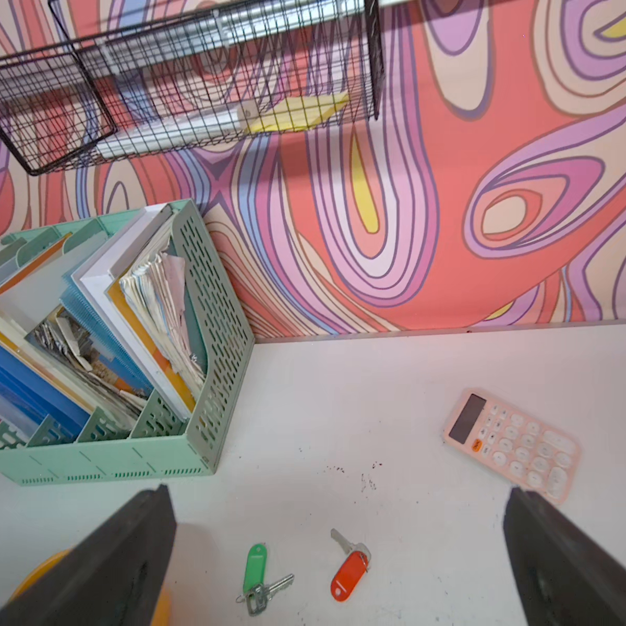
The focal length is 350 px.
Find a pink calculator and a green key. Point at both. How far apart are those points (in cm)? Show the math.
Pink calculator: pixel (512, 442), depth ≈ 43.6 cm
Green key: pixel (258, 553), depth ≈ 40.9 cm
Difference across the image ≈ 32.9 cm
Depth difference = 43.6 − 40.9 = 2.7 cm
Total distance = √(difference across the image² + depth difference²) = √(32.9² + 2.7²) = 33.0 cm
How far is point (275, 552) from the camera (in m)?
0.409
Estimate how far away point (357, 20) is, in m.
0.395
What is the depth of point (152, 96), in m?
0.476
